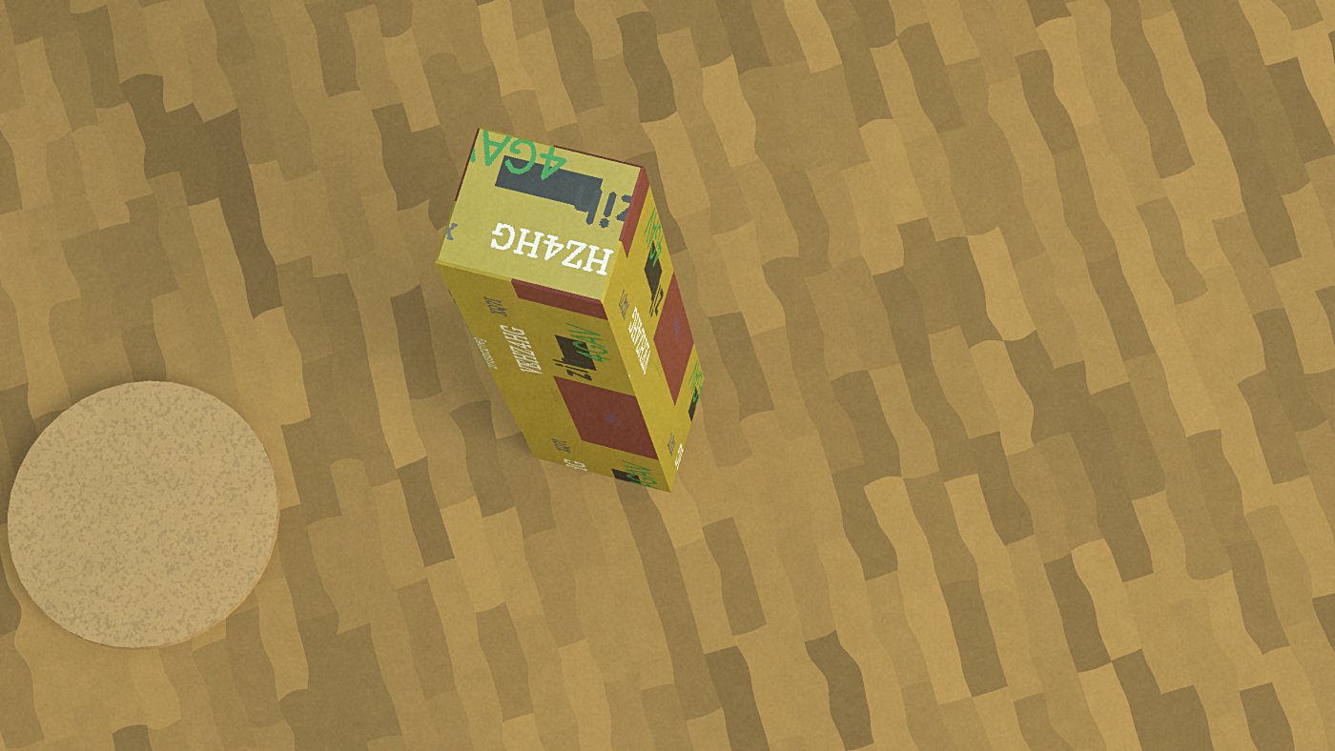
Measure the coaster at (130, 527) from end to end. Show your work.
Real size ≈ 8.7 cm
Edges: (45, 613), (241, 417)
Apparent size = √((241 − 45)² + (613 − 417)²) = 277 px
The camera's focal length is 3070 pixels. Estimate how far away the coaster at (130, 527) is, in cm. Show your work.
Depth = focal length × real size / apparent size = 3070 × 8.7 / 277 = 96.4 cm
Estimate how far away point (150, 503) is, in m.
0.974
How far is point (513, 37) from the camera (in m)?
1.013
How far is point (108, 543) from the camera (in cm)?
97.1
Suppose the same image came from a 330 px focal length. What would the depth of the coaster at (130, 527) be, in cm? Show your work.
Depth = focal length × real size / apparent size = 330 × 8.7 / 277 = 10.4 cm
